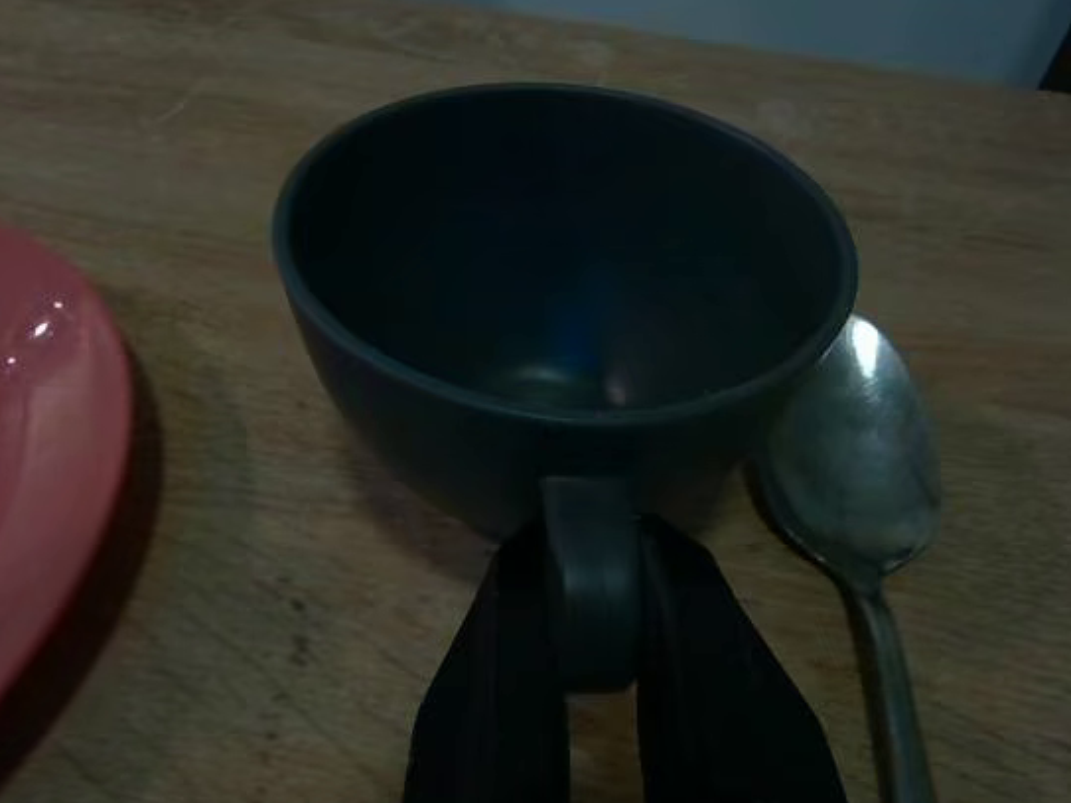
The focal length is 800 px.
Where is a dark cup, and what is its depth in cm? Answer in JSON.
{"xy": [563, 291], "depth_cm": 17.7}
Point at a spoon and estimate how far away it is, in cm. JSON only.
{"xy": [847, 460], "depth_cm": 17.7}
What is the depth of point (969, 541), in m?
0.18
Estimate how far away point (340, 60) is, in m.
0.33
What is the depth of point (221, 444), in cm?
18.5
